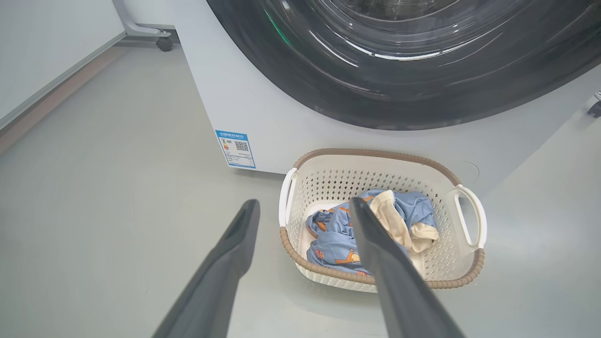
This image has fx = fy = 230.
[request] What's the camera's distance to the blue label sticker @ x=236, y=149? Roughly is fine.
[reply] About 44cm.
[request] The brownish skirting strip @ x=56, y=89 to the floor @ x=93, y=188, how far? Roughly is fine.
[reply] About 47cm.
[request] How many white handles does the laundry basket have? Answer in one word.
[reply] Two
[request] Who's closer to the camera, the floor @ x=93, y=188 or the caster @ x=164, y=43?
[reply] The floor.
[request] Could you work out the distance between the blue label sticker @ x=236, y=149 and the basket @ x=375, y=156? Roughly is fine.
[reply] About 25cm.
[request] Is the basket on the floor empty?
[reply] No, it has cloth inside
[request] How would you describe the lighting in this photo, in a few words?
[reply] Bright and slightly hazy
